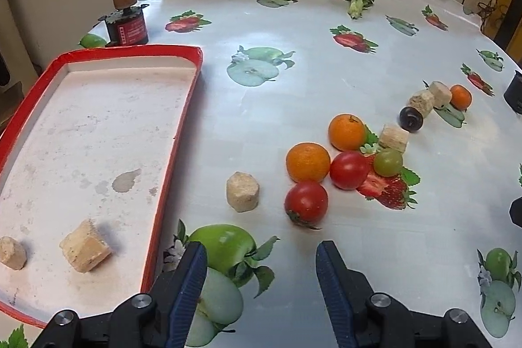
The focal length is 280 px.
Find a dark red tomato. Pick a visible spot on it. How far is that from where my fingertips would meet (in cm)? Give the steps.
Where the fingertips would meet: pixel (260, 248), depth ≈ 13.1 cm
Dark red tomato: pixel (347, 171), depth ≈ 20.6 cm
Ahead = object depth − fingertip depth = 20.6 − 13.1 = 7.5 cm
Right of the fingertips ≈ 6.7 cm
Down from the fingertips ≈ -3.9 cm
Straight-line distance = √(ahead² + right² + down²) = √(7.5² + 6.7² + (-3.9)²) = 10.8 cm
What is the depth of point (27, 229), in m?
0.175
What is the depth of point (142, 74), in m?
0.290
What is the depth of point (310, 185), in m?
0.193
